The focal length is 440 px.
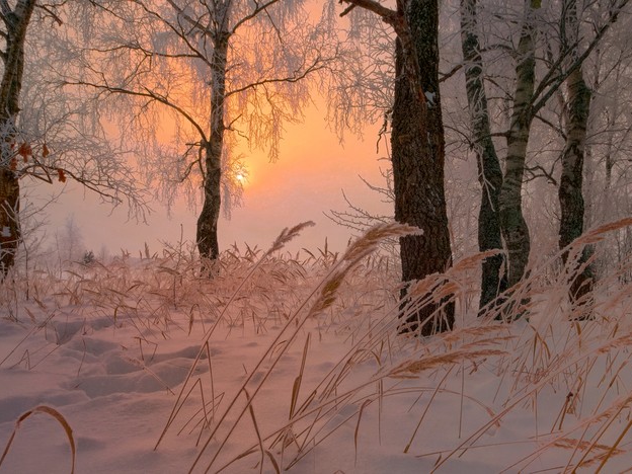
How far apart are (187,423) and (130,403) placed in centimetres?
44

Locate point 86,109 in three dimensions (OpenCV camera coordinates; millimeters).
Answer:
(-4732, -2631, 9376)

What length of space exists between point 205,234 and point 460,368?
23.3 feet

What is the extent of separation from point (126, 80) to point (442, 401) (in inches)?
379

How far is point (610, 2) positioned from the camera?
4.47 metres

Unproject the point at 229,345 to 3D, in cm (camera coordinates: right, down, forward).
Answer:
(-56, 72, 293)

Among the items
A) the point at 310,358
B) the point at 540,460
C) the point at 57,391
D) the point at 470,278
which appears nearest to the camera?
the point at 540,460

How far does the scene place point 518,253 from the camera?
5.27 meters

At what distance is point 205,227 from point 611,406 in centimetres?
824

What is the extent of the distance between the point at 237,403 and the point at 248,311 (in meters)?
2.34

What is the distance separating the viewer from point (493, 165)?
5429 millimetres

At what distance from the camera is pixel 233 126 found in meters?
10.7

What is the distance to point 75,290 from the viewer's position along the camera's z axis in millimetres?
4115

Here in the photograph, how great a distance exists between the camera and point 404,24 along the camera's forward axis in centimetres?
333

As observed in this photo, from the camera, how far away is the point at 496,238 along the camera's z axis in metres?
5.25

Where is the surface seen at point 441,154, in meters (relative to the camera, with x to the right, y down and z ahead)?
(1.02, -0.67, 3.54)

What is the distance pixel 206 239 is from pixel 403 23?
20.5 feet

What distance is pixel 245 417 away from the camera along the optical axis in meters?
1.72

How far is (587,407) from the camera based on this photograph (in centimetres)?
180

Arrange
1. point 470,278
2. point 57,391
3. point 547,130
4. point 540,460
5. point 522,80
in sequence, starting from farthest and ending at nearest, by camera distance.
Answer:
point 547,130 → point 522,80 → point 470,278 → point 57,391 → point 540,460

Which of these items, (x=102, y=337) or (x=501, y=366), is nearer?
(x=501, y=366)

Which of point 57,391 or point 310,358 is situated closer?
point 57,391

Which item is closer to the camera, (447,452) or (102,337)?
(447,452)
